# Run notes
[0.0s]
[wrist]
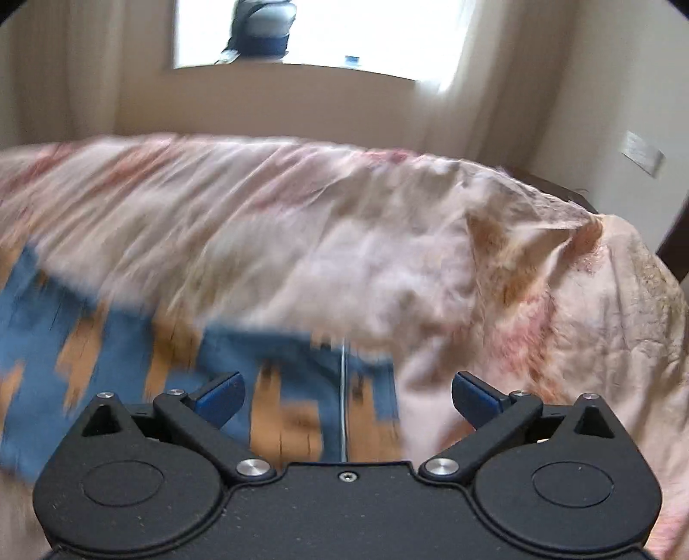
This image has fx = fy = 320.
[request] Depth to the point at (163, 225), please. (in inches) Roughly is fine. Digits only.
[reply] 12
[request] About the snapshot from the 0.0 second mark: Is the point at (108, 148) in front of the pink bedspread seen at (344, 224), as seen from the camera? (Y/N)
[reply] N
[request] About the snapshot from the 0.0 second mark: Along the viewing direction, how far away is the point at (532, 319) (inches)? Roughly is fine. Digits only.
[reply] 11
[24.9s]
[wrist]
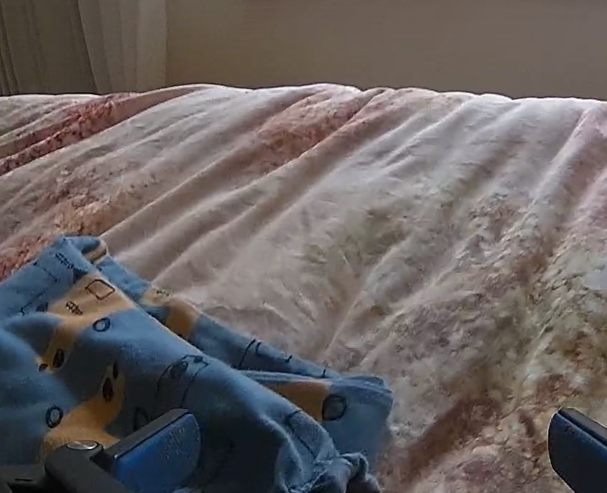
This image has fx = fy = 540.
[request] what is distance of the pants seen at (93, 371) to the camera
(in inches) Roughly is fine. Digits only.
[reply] 8
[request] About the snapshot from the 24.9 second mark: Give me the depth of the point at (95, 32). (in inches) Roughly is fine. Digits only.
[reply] 70
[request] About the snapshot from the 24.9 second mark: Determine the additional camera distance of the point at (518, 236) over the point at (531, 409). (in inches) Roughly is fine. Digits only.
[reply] 3
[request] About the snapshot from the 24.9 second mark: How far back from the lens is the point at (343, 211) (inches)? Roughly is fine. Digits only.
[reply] 12
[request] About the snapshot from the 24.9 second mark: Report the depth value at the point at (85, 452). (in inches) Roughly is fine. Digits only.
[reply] 4
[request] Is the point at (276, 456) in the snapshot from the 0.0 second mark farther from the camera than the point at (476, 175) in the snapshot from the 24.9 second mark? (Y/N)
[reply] N
